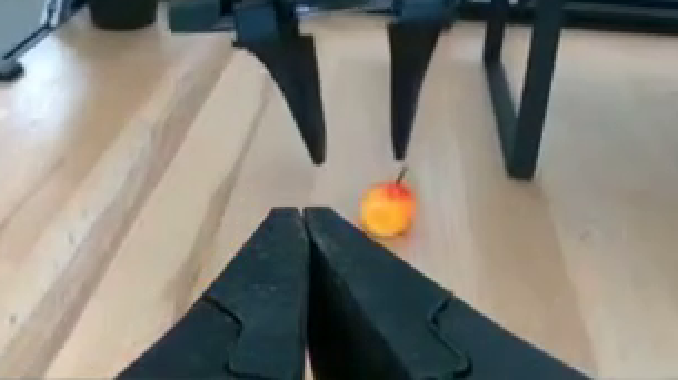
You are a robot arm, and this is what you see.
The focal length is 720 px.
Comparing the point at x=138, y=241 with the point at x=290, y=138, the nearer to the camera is the point at x=138, y=241.
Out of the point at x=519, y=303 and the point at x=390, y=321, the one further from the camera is the point at x=519, y=303.
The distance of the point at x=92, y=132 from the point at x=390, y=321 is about 0.453 m.
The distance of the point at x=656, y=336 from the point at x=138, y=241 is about 0.258 m.
